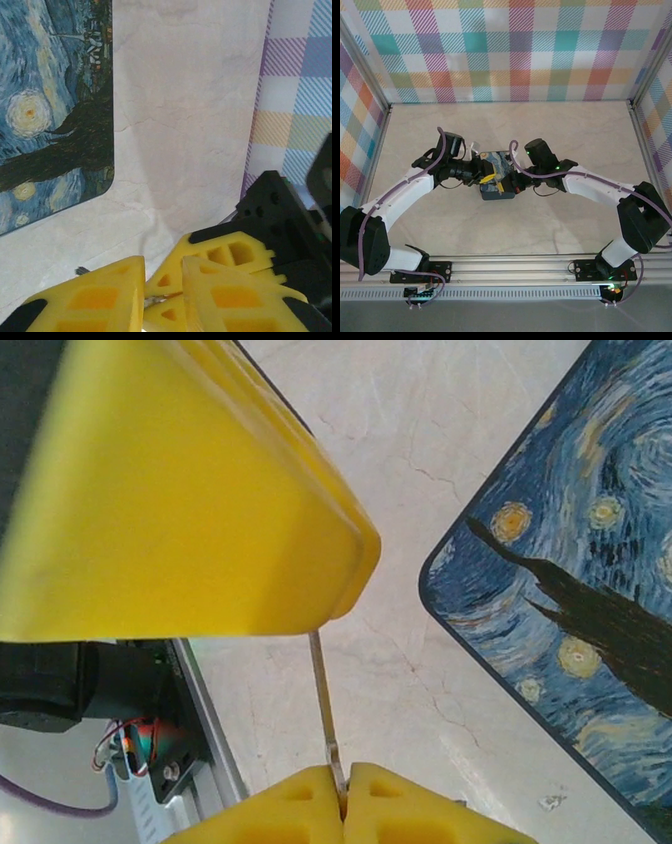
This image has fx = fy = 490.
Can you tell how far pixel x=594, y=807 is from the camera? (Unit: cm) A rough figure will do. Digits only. 19
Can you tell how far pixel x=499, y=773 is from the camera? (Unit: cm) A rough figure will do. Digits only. 22
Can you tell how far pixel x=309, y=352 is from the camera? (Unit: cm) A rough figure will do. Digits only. 39
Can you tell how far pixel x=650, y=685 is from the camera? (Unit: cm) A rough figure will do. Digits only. 12
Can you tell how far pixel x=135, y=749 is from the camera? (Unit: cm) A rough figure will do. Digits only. 42
